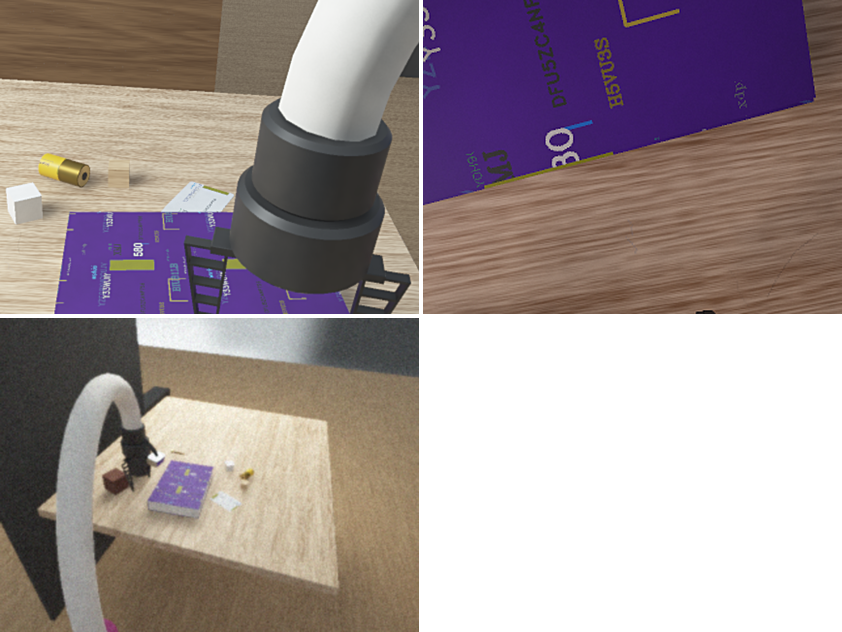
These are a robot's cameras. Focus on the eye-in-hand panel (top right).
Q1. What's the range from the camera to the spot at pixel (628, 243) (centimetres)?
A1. 13.3

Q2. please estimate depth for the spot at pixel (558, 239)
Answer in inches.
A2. 5.1

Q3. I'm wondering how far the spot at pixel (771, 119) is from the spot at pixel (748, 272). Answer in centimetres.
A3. 5.9

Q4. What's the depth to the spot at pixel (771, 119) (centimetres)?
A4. 13.4

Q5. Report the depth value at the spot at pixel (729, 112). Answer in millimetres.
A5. 96

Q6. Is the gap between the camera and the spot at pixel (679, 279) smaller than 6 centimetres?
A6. no

